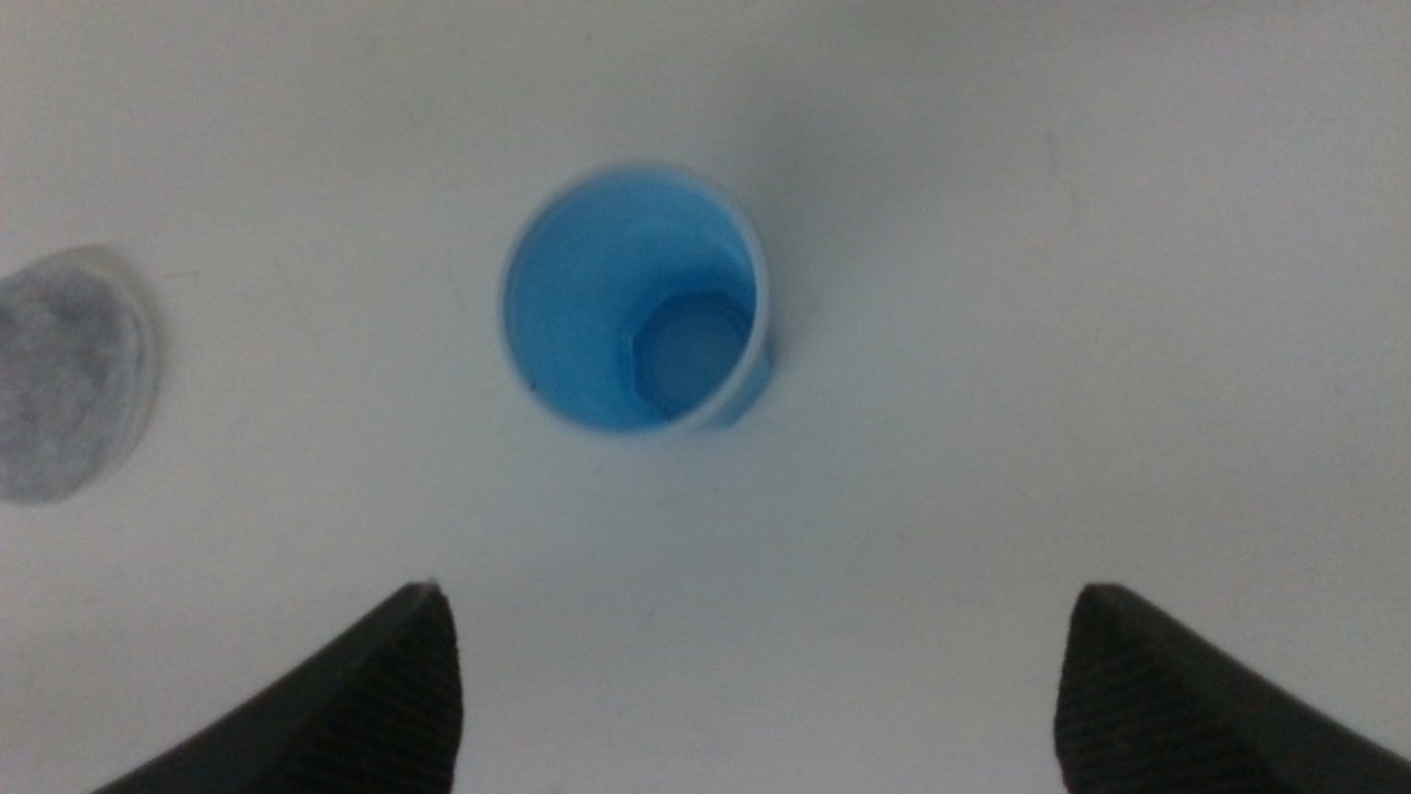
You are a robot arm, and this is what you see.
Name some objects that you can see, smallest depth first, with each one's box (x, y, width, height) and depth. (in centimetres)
- blue plastic cup: [503, 165, 269, 267], 30.9 cm
- gray round disc: [0, 247, 157, 256], 37.3 cm

